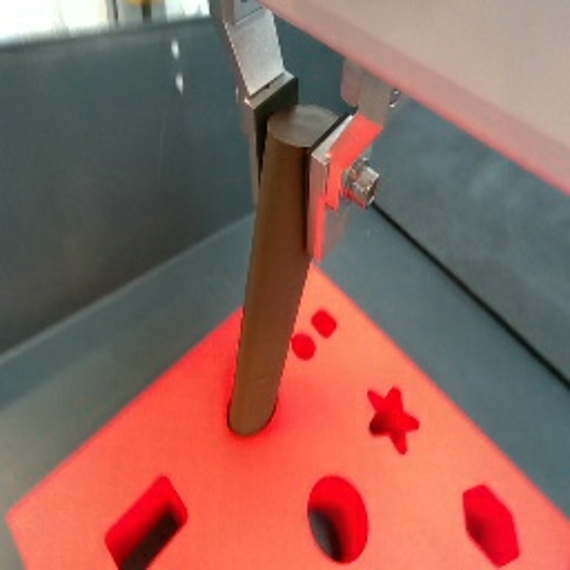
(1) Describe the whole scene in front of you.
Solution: Your metal gripper jaws hold a long brown peg upright at a hole in a bright red board. The board has other cutouts of different shapes, and it sits on a dark grey surface with a dark grey wall behind it.
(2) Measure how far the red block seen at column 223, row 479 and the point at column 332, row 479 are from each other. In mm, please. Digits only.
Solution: 65
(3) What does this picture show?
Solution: A gripper is holding a brown rod whose lower end is at a hole in a red board with variously shaped cutouts.
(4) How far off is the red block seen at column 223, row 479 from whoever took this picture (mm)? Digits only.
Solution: 192
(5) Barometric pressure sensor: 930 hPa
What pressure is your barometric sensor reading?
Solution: The barometric sensor reads 930 hPa.
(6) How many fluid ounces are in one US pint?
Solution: There are 16 US fluid ounces in one US pint.
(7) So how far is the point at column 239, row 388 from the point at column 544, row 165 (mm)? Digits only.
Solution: 157
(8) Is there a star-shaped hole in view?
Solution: Yes, there is.
